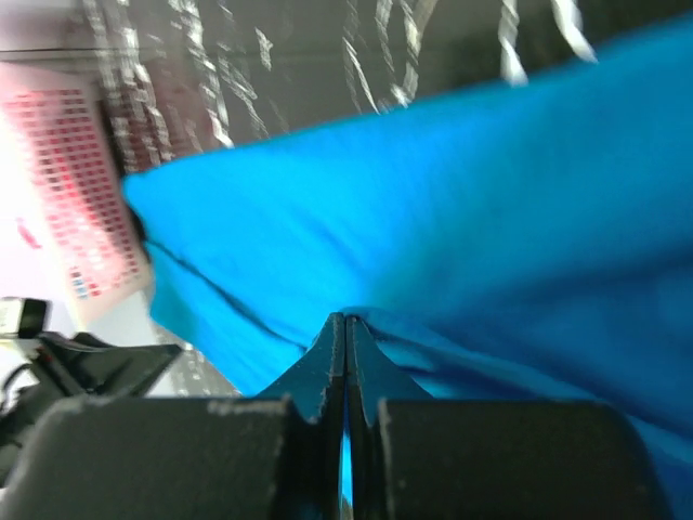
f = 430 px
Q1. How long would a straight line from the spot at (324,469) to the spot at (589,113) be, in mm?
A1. ~93 mm

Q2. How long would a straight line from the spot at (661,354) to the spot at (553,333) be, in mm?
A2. ~26 mm

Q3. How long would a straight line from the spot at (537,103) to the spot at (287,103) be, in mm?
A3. ~125 mm

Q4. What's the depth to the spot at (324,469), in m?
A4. ~0.056 m

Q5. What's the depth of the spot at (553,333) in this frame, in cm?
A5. ~12.1 cm

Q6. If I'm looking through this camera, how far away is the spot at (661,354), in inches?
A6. ~3.9 in

